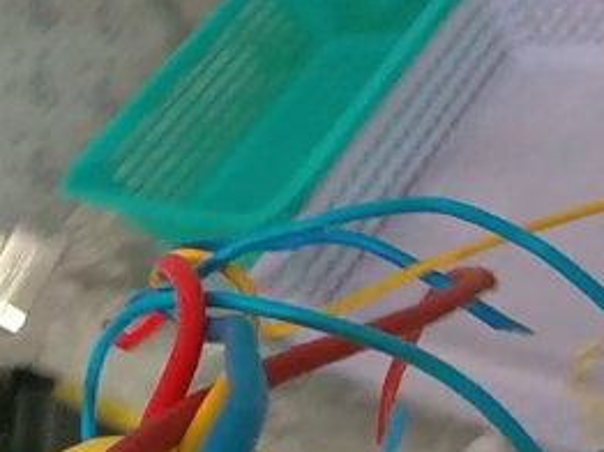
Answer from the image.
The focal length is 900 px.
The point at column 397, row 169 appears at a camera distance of 65.2 centimetres.
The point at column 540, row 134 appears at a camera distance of 66.2 centimetres.
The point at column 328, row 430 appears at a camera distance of 56.5 centimetres.
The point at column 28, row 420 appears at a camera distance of 33.8 centimetres.
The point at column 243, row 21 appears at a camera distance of 84.4 centimetres.
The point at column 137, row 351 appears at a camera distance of 70.0 centimetres.
